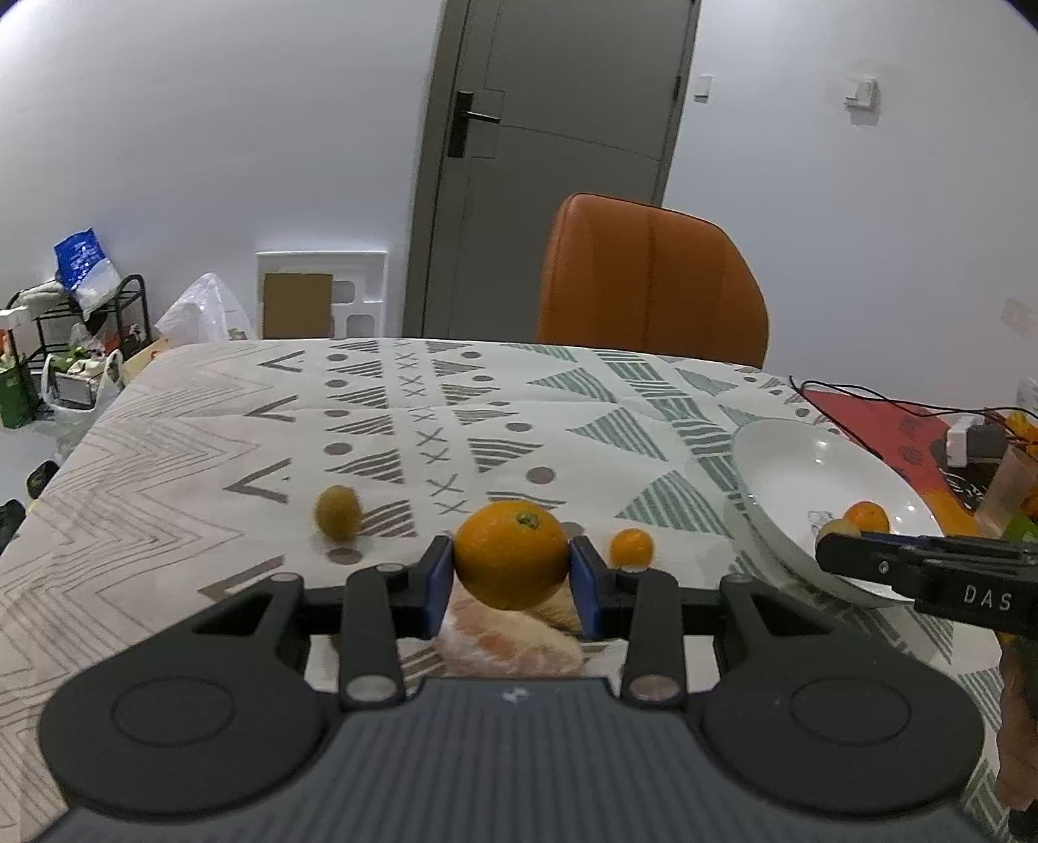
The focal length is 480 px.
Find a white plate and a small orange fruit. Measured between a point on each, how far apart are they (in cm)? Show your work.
White plate: pixel (802, 475), depth ≈ 34.9 cm
Small orange fruit: pixel (510, 548), depth ≈ 13.7 cm
Difference across the image ≈ 24.1 cm
Depth difference = 34.9 − 13.7 = 21.2 cm
Distance = √(difference across the image² + depth difference²) = √(24.1² + 21.2²) = 32.1 cm
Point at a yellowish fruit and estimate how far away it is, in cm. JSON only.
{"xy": [337, 513], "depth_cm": 23.0}
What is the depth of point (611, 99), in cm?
134.9
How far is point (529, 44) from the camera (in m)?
1.194
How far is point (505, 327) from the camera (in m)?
1.747
